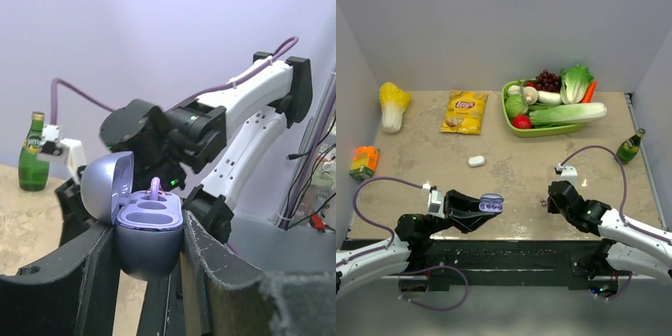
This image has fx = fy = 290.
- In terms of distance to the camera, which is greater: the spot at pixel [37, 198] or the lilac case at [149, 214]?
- The farther one is the spot at pixel [37, 198].
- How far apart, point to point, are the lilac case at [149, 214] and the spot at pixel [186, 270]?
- approx 2.7 centimetres
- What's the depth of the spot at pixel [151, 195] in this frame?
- Maybe 13.9 centimetres.
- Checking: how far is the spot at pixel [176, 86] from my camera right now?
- I'd estimate 73.4 centimetres.
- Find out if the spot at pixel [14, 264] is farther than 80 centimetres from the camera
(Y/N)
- N
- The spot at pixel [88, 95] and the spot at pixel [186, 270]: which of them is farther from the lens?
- That's the spot at pixel [88, 95].
